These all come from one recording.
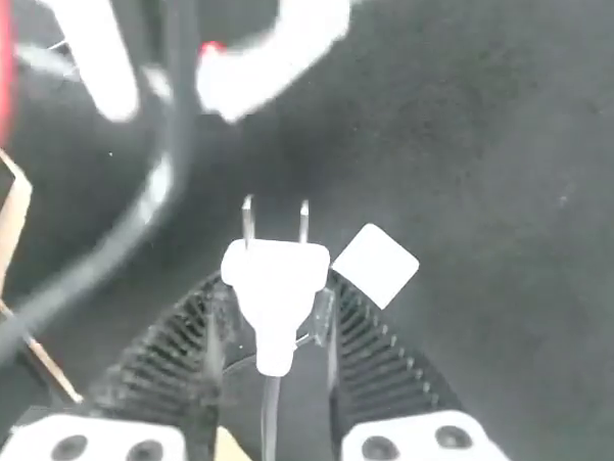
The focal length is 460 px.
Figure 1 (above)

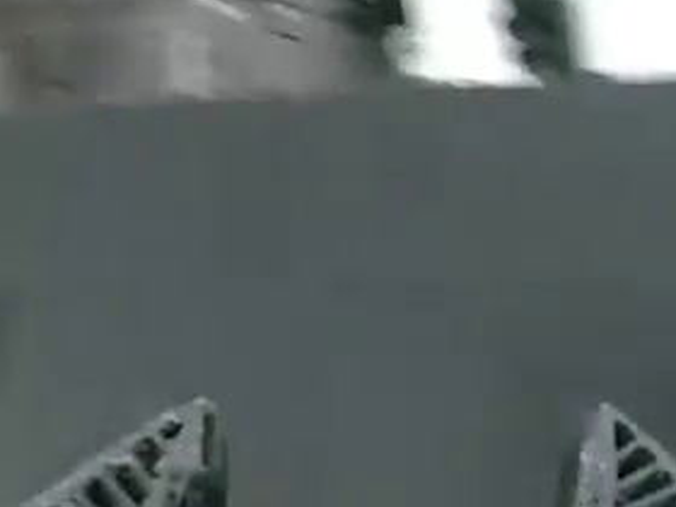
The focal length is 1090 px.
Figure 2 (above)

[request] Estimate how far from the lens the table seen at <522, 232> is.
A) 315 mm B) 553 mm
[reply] A
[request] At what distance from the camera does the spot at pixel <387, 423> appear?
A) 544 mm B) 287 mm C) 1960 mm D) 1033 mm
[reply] B
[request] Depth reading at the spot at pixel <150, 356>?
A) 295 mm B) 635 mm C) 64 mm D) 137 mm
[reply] A
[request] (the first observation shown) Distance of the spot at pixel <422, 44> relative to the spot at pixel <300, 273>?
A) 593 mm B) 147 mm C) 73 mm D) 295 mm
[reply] B
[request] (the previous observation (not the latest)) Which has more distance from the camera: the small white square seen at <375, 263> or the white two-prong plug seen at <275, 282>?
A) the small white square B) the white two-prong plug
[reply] A
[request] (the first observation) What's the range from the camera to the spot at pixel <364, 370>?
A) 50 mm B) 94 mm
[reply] B
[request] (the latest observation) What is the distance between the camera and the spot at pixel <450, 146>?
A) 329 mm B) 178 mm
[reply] A
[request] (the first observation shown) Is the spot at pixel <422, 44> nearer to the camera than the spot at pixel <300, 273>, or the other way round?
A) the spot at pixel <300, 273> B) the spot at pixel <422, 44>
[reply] A
